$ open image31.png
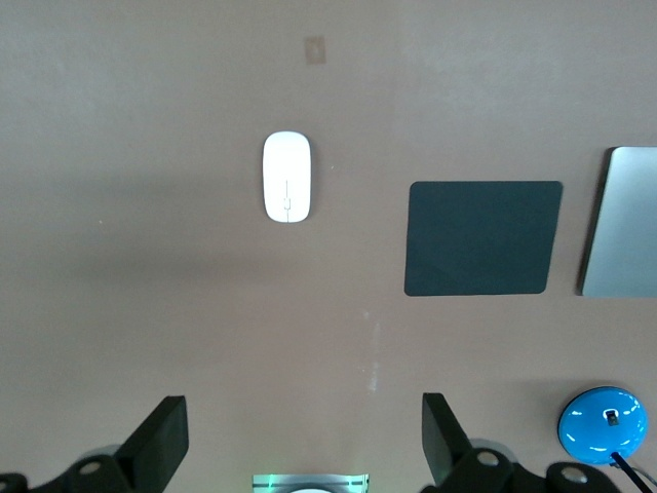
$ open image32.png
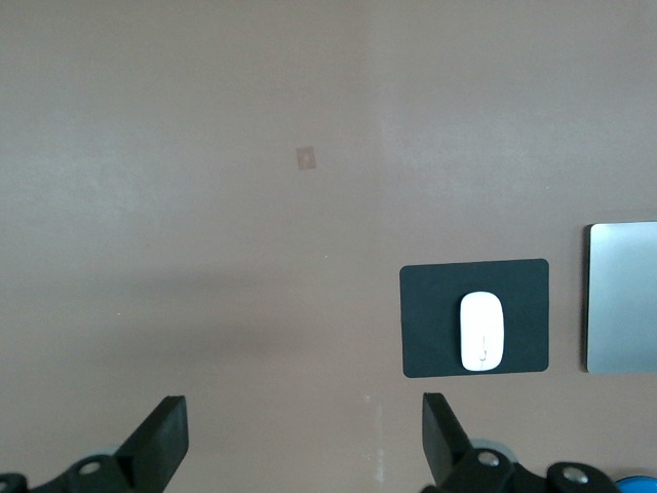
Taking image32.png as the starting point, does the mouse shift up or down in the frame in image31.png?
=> Up.
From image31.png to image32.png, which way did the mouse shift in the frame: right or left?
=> Right.
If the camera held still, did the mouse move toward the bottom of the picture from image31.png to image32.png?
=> Yes.
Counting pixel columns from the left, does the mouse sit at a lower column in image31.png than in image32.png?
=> Yes.
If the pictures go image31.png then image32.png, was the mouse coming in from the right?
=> No.
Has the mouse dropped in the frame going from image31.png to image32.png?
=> Yes.
